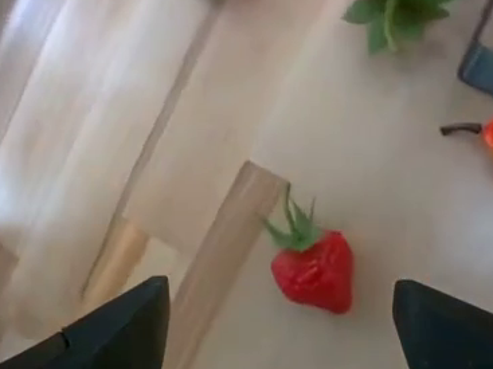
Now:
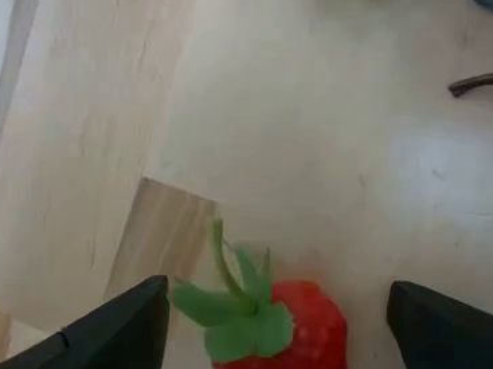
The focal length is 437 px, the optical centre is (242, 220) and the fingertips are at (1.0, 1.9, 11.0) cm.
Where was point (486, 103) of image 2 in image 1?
[462, 141]
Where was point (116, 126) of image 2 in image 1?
[232, 132]
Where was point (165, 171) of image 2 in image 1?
[261, 158]
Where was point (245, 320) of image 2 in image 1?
[293, 243]
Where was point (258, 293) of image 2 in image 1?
[304, 230]
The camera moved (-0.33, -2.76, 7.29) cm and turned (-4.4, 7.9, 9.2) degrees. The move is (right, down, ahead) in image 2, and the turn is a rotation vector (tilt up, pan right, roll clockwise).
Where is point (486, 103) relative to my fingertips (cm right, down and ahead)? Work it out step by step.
In image 1: (462, 141)
Lens distortion: small
With the camera's turn undone = (462, 141) rotated by (4.4, -7.9, -9.2) degrees = (377, 83)
Shift in x = 377 - 486 = -109 px
Pixels from centre = 377 - 242 = 135 px
Depth = (focal length * move right - pixels from centre * move ahead) / shift = (437 * (-0.33) - 135 * 7.29) / (-109) = (-144.21 - 984.15) / (-109) = -1128.36 / (-109) = 10.4 cm
Right of the camera = (x - centre x) * depth / focal length = (486 - 242) * 10.4 / 437 = 5.8 cm
Down from the camera = (y - centre y) * depth / focal length = (103 - 220) * 10.4 / 437 = -2.8 cm
Offset = (right, down, depth) - fingertips = (5.8, -2.8, 10.4) - (1.0, 1.9, 11.0) = (4.8, -4.7, -0.6) cm
If I closed now, would that point be between the fingertips? no
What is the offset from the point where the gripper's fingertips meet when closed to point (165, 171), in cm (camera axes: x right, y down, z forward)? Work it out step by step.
In image 1: (261, 158)
Lens distortion: small
With the camera's turn undone = (261, 158) rotated by (4.4, -7.9, -9.2) degrees = (188, 126)
Shift in y = 126 - 171 = -45 px
Pixels from centre = 126 - 220 = -94 px
Depth = (focal length * move down - pixels from centre * move ahead) / shift = (437 * (-2.76) - (-94) * 7.29) / (-45) = (-1206.12 - (-685.26)) / (-45) = -520.86 / (-45) = 11.6 cm
Right of the camera = (x - centre x) * depth / focal length = (165 - 242) * 11.6 / 437 = -2.0 cm
Down from the camera = (y - centre y) * depth / focal length = (171 - 220) * 11.6 / 437 = -1.3 cm
Offset = (right, down, depth) - fingertips = (-2.0, -1.3, 11.6) - (1.0, 1.9, 11.0) = (-3.0, -3.2, 0.6) cm
If I closed now, would that point be between the fingertips? no
